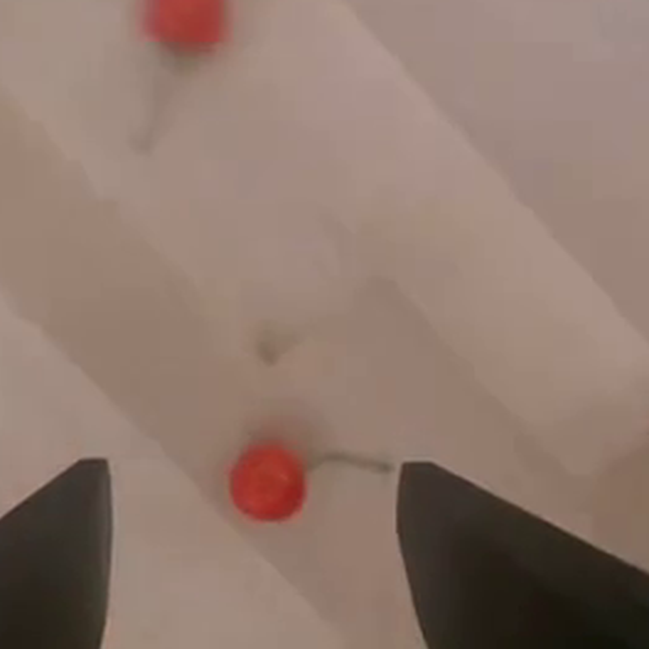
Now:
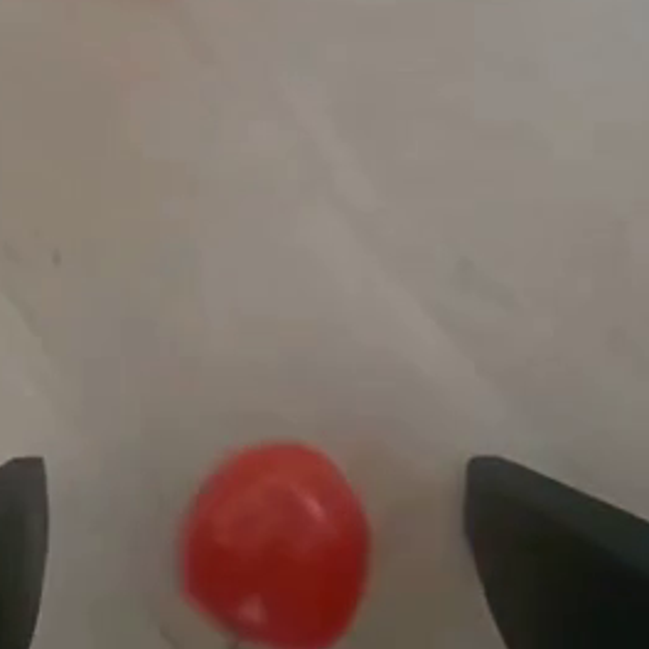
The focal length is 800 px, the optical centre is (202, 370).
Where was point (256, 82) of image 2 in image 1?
out of view
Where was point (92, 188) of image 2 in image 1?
out of view
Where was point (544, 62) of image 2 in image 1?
out of view
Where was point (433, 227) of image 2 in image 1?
out of view
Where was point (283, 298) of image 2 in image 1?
out of view
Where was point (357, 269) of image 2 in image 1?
out of view
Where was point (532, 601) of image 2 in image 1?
on the gripper
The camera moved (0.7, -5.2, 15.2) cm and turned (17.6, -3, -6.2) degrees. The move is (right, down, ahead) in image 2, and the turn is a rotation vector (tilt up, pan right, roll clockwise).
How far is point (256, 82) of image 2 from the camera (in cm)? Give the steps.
In image 1: out of view, so can't triangulate
Depth: about 12.2 cm
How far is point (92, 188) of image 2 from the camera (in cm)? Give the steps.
In image 1: out of view, so can't triangulate
Depth: about 12.5 cm
